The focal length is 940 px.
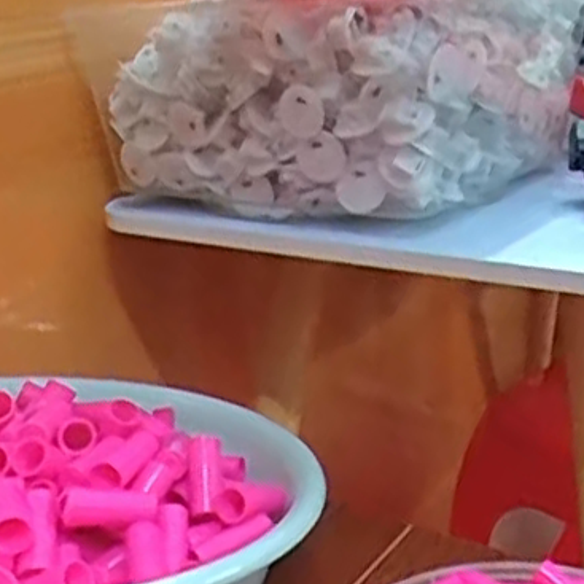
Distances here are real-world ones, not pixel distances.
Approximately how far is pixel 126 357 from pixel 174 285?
4.13 inches

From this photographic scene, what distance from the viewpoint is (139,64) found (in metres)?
0.659

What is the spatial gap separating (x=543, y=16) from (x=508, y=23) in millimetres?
46

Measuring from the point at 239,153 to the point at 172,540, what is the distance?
0.879 feet

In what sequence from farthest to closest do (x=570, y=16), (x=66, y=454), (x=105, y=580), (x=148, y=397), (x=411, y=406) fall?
(x=411, y=406) → (x=570, y=16) → (x=148, y=397) → (x=66, y=454) → (x=105, y=580)

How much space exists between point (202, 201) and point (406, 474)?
3.730ft

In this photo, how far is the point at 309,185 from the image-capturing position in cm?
59.4

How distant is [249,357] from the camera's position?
89.3 cm

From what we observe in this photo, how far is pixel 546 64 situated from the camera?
2.214ft

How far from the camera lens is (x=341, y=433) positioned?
5.459 feet

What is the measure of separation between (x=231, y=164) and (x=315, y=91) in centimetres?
9.2

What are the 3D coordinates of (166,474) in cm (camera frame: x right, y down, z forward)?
(-6.5, 9.4, 48.9)

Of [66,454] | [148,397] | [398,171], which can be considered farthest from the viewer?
[148,397]

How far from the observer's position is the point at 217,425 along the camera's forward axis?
23.35 inches

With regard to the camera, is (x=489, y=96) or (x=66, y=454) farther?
(x=489, y=96)

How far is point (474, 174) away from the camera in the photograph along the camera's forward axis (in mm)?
620

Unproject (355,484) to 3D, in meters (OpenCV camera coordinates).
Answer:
(0.116, 0.351, 1.713)

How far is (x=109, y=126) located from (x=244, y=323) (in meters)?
0.260

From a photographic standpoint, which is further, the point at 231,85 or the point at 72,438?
the point at 231,85

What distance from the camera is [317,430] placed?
1663 mm

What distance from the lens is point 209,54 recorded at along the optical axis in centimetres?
60.1

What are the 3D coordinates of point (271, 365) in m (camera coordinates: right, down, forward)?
(-0.019, 0.069, 0.887)

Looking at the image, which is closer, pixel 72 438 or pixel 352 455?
pixel 72 438
